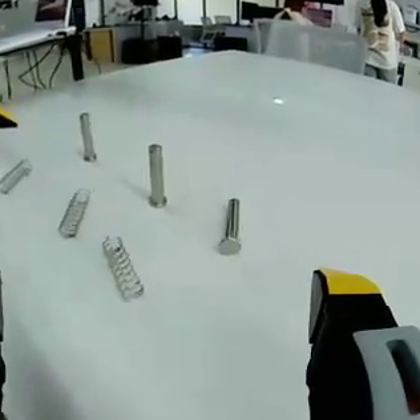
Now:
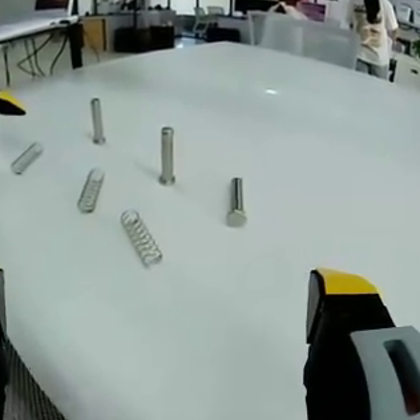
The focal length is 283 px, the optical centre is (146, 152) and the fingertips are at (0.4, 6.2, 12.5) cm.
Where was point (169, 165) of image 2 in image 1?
[159, 185]
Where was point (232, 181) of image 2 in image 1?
[229, 203]
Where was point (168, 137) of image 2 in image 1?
[156, 155]
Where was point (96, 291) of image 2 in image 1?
[75, 320]
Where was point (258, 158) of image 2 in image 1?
[260, 172]
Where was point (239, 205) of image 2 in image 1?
[234, 231]
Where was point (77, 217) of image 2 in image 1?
[59, 242]
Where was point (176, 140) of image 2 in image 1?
[170, 156]
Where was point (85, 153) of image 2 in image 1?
[75, 171]
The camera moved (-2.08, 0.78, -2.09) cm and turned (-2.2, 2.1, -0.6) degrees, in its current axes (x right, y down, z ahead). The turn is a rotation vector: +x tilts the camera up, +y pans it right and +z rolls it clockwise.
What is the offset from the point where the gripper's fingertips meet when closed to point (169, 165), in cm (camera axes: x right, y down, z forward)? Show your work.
In image 1: (159, 185)
Lens distortion: small
With the camera's turn undone = (159, 185) rotated by (2.2, -2.1, 0.6) degrees = (148, 174)
Parallax in x = 148 − 169 = -21 px
Pixels from centre = 148 − 146 = 2 px
Depth = (focal length × move right − pixels from centre × move ahead) ÷ parallax = (283 × (-2.08) − 2 × (-2.09)) ÷ (-21) = (-588.64 − (-4.18)) ÷ (-21) = -584.46 ÷ (-21) = 27.8 cm
Right of the camera = (x − centre x) × depth ÷ focal length = (169 − 146) × 27.8 ÷ 283 = 2.3 cm
Down from the camera = (y − centre y) × depth ÷ focal length = (165 − 152) × 27.8 ÷ 283 = 1.3 cm
Offset = (right, down, depth) − fingertips = (2.3, 1.3, 27.8) − (0.4, 6.2, 12.5) = (1.9, -4.9, 15.3) cm
If I closed now, would that point be between the fingertips? no
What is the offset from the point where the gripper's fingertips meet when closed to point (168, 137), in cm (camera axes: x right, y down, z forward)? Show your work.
In image 1: (156, 155)
Lens distortion: small
With the camera's turn undone = (156, 155) rotated by (2.2, -2.1, 0.6) degrees = (146, 144)
Parallax in x = 146 − 168 = -22 px
Pixels from centre = 146 − 146 = 0 px
Depth = (focal length × move right − pixels from centre × move ahead) ÷ parallax = (283 × (-2.08) − 0 × (-2.09)) ÷ (-22) = (-588.64 − 0) ÷ (-22) = -588.64 ÷ (-22) = 26.8 cm
Right of the camera = (x − centre x) × depth ÷ focal length = (168 − 146) × 26.8 ÷ 283 = 2.1 cm
Down from the camera = (y − centre y) × depth ÷ focal length = (137 − 152) × 26.8 ÷ 283 = -1.4 cm
Offset = (right, down, depth) − fingertips = (2.1, -1.4, 26.8) − (0.4, 6.2, 12.5) = (1.7, -7.6, 14.3) cm
If I closed now, would that point be between the fingertips? no
